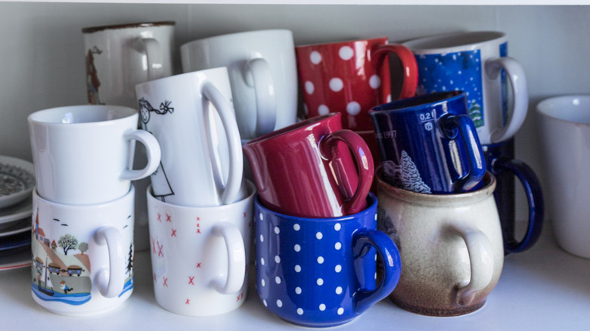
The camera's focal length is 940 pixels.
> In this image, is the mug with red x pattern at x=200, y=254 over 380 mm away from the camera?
Yes.
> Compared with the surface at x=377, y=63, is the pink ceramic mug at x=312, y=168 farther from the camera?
No.
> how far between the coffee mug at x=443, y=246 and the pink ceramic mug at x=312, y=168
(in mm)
approx 117 mm
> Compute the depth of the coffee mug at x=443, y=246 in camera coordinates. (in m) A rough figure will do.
Roughly 0.71 m.
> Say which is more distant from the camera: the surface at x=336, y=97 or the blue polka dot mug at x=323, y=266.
Looks like the surface at x=336, y=97.
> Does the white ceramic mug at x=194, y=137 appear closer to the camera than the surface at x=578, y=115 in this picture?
Yes.
